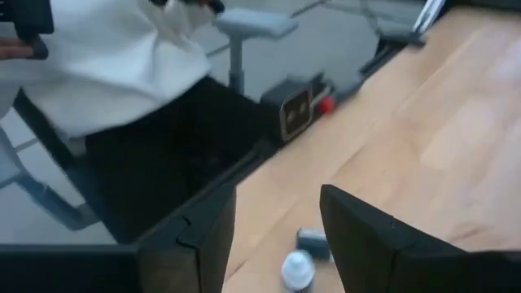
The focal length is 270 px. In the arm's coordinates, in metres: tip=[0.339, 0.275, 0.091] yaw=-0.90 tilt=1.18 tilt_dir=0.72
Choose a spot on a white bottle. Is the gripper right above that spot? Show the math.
White bottle: at (300, 264)
Where the gripper would land: (287, 255)
Offset right in the picture ≈ 0.007 m
Offset up in the picture ≈ -0.006 m
Picture right, in the arm's axes = (cos(yaw), sin(yaw)) = (cos(-0.90), sin(-0.90)) = (0.622, -0.783)
Picture up, in the arm's axes = (-sin(yaw), cos(yaw)) = (0.783, 0.622)
Move = offset right · picture right + offset up · picture up = 0.007 · (0.622, -0.783) + (-0.006) · (0.783, 0.622) = (0.000, -0.009) m
Target = tip + move = (0.339, 0.275) + (0.000, -0.009) = (0.339, 0.266) m
Distance to move = √(0.000² + (-0.009)²) = 0.009 m
Lined up (within 0.02 m)? 0.009 < 0.02, so yes
